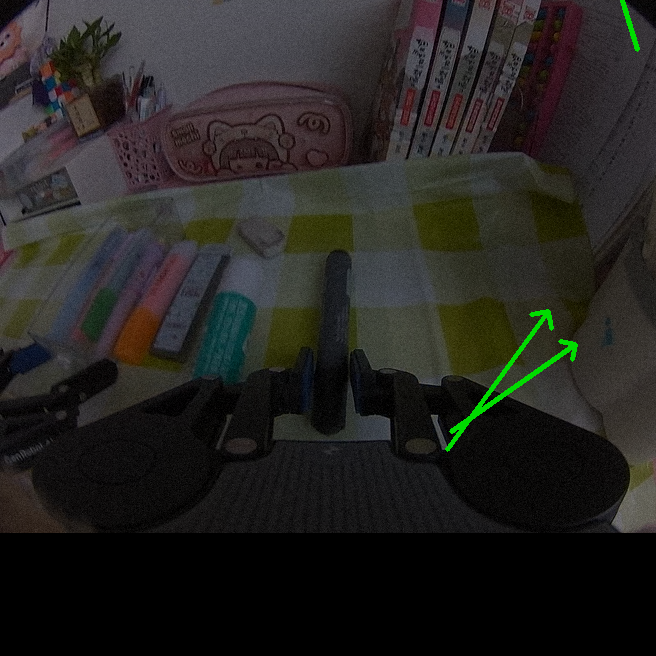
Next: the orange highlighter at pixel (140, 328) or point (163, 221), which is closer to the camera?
The nearer one is the orange highlighter at pixel (140, 328).
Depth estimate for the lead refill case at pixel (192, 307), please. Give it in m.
Roughly 0.202 m from the viewpoint.
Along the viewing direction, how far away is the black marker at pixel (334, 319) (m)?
Roughly 0.170 m from the viewpoint.
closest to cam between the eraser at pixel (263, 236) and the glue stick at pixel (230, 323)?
The glue stick.
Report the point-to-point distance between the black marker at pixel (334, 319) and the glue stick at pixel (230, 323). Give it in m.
~0.059 m
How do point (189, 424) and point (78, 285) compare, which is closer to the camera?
It looks like point (189, 424) is nearer.
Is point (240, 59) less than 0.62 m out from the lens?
yep
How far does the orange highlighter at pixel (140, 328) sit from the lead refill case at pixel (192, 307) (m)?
~0.042 m
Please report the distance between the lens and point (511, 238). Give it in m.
The depth is 0.229 m.
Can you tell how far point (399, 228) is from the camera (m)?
Point (399, 228) sits about 0.257 m away.
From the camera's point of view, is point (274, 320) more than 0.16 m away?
yep
